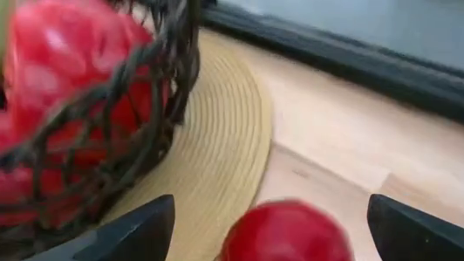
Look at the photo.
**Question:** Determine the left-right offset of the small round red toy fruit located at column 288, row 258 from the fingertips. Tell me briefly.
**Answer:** 0.007 m to the right or so.

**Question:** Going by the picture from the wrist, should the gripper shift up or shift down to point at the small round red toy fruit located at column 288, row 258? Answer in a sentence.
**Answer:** Move the hand down.

